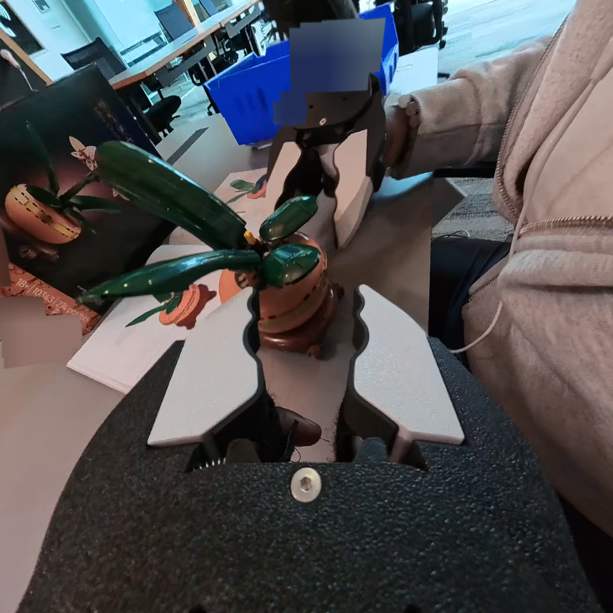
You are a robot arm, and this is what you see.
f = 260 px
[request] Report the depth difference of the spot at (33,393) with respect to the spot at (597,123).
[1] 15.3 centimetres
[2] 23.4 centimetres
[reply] [1]
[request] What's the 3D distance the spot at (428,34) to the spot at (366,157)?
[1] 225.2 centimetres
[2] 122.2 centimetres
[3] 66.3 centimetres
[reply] [1]
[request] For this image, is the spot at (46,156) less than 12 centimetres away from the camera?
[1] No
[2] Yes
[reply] [1]
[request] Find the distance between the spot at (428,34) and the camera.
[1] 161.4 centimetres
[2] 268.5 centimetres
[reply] [1]
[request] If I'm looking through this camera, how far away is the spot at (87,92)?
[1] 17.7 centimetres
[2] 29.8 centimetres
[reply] [2]
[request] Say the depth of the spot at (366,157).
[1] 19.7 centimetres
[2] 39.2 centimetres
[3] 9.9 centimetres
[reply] [1]
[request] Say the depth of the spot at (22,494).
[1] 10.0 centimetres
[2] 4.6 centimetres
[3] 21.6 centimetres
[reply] [3]
